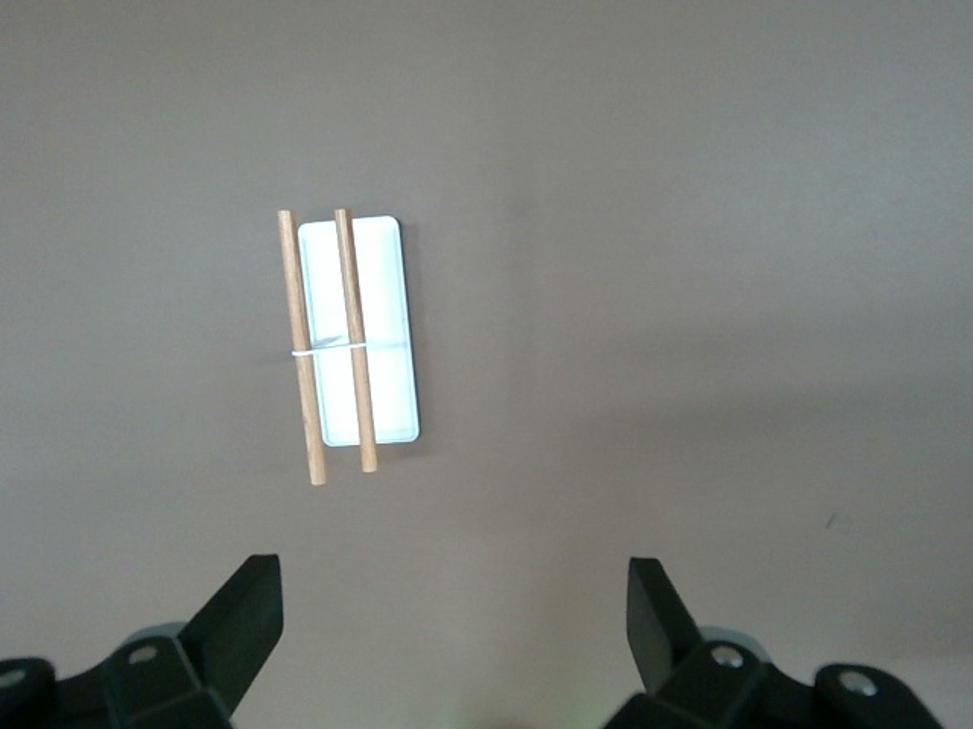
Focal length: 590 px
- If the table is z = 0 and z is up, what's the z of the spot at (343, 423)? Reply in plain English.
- Relative to the table, the height of the spot at (343, 423) is 2.4 centimetres.
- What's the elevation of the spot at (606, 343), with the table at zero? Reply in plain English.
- Measured up from the table, the spot at (606, 343) is at 0.0 centimetres.
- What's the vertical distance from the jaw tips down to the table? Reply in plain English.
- The tool tip's height over the table is 47.5 centimetres.
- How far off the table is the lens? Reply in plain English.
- The lens's height over the table is 62.8 centimetres.
